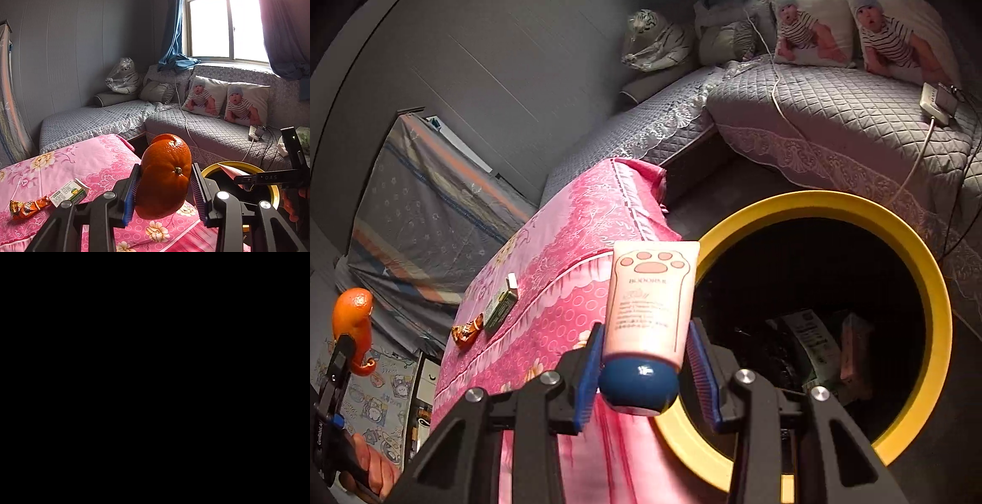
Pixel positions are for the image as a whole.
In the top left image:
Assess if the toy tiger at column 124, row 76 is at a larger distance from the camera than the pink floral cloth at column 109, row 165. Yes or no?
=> Yes.
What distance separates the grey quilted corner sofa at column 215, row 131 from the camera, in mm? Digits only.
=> 918
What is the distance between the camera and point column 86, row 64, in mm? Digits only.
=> 1717
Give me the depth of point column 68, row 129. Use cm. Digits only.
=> 110.5
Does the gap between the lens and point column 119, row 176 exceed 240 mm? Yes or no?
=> Yes.
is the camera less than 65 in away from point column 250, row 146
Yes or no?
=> Yes.
